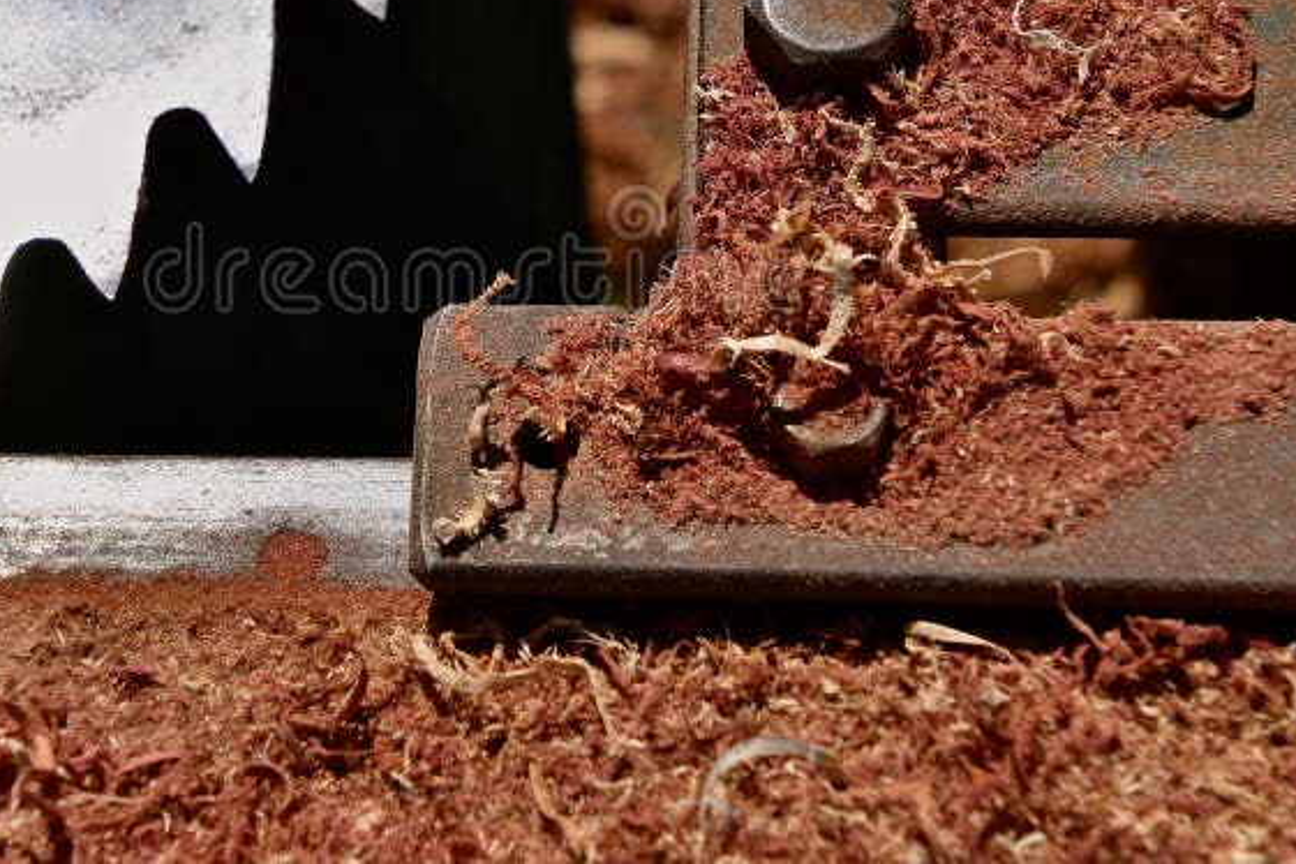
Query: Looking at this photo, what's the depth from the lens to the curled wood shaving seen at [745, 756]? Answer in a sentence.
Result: From the viewpoint of this photo, the curled wood shaving seen at [745, 756] is 26.3 centimeters away.
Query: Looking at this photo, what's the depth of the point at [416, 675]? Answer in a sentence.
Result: From the viewpoint of this photo, the point at [416, 675] is 27.5 centimeters away.
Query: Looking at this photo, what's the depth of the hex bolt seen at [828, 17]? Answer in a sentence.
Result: From the viewpoint of this photo, the hex bolt seen at [828, 17] is 28.2 centimeters away.
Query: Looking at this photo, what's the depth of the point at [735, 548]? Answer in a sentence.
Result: From the viewpoint of this photo, the point at [735, 548] is 26.5 centimeters away.
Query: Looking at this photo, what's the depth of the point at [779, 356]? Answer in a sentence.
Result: From the viewpoint of this photo, the point at [779, 356] is 26.9 centimeters away.
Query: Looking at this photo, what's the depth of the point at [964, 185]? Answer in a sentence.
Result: From the viewpoint of this photo, the point at [964, 185] is 27.9 centimeters away.
